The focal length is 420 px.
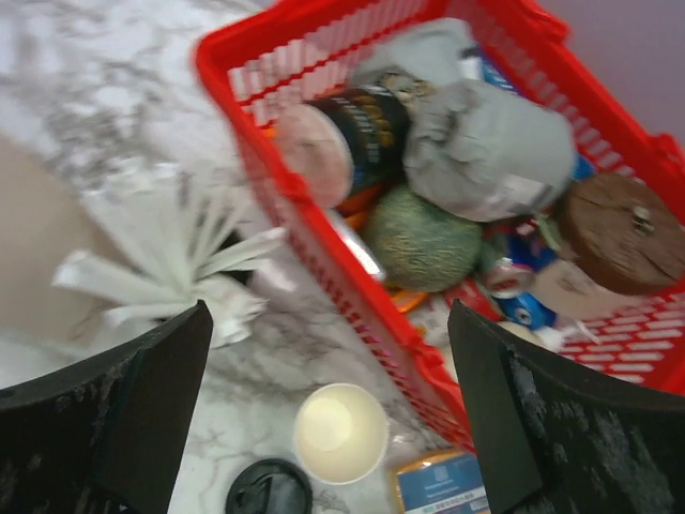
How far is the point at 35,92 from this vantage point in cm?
54.0

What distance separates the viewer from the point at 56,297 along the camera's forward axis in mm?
364

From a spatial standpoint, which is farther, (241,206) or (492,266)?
(241,206)

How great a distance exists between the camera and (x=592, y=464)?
0.064 meters

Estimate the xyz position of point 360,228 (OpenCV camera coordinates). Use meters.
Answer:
(0.016, -0.033, 0.459)

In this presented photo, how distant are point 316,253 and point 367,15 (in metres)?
0.243

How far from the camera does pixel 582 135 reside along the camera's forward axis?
1.417 feet

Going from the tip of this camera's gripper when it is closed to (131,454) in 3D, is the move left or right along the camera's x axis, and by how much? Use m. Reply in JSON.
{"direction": "left", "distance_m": 0.042}

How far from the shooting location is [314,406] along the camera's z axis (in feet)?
1.292

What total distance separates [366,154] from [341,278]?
113 mm

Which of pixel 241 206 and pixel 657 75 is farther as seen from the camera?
pixel 241 206

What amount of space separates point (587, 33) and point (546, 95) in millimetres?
70

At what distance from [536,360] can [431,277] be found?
1.074 feet

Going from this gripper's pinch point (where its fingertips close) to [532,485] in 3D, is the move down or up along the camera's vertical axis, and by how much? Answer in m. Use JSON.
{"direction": "down", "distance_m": 0.026}

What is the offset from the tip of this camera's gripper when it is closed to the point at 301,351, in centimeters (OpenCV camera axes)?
(-4.7, 9.2, 35.7)

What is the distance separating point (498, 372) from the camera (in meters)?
0.101

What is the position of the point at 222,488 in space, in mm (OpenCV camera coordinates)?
(-133, 247, 449)

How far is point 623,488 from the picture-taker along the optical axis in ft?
0.198

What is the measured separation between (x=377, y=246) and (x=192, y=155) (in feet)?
0.972

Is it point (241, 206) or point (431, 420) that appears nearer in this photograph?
point (431, 420)

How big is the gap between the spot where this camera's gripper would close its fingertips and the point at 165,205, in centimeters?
22.4

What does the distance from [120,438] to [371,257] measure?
0.342 m

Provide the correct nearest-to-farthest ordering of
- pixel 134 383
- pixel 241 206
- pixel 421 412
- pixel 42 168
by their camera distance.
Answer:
1. pixel 134 383
2. pixel 42 168
3. pixel 421 412
4. pixel 241 206

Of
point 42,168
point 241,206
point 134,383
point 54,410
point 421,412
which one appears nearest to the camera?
point 54,410

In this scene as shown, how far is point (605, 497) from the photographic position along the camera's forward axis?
0.065 m

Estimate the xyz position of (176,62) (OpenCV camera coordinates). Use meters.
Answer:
(-0.240, -0.279, 0.590)

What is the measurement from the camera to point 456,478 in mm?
464
